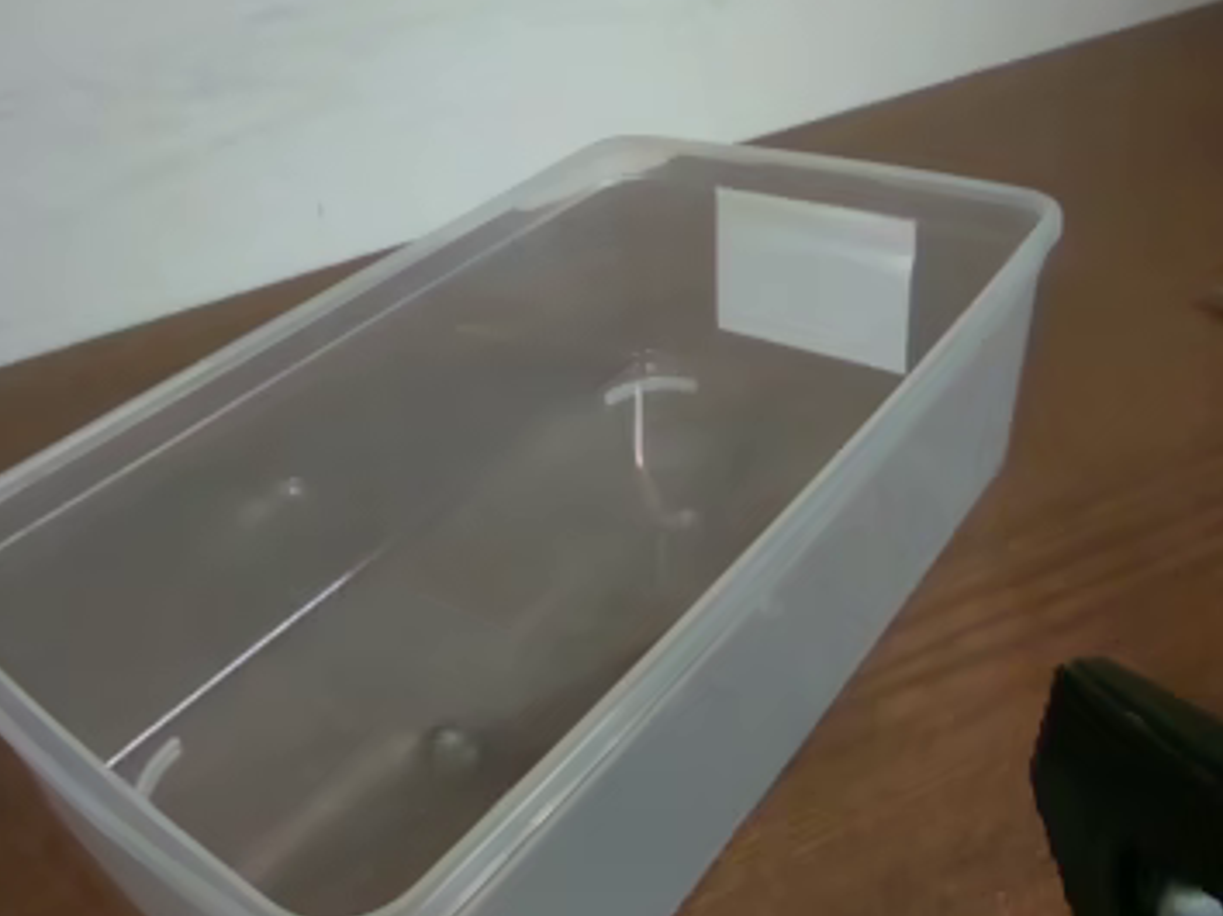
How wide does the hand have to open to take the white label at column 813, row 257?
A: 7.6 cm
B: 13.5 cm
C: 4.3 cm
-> A
